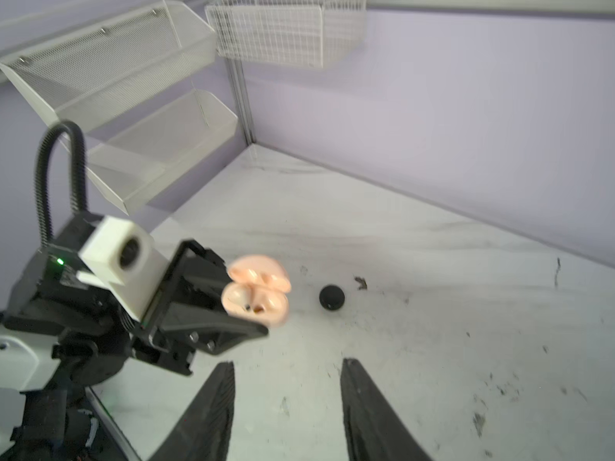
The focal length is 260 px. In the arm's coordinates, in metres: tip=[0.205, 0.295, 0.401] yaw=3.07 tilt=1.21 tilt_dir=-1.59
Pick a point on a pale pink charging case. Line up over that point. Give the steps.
Pale pink charging case: pixel (255, 299)
Spot straight below the gripper: (322, 457)
Offset right in the picture ≈ -0.031 m
Offset up in the picture ≈ 0.063 m
Picture right, in the arm's axes = (cos(yaw), sin(yaw)) = (cos(3.07), sin(3.07)) = (-0.997, 0.072)
Picture up, in the arm's axes = (-sin(yaw), cos(yaw)) = (-0.072, -0.997)
Move = offset right * picture right + offset up * picture up = -0.031 * (-0.997, 0.072) + 0.063 * (-0.072, -0.997) = (0.026, -0.065) m
Target = tip + move = (0.205, 0.295) + (0.026, -0.065) = (0.231, 0.230) m
Length of the move = sqrt(0.026^2 + (-0.065)^2) = 0.070 m
Lined up before the move (within 0.02 m)? 0.070 >= 0.02, so no
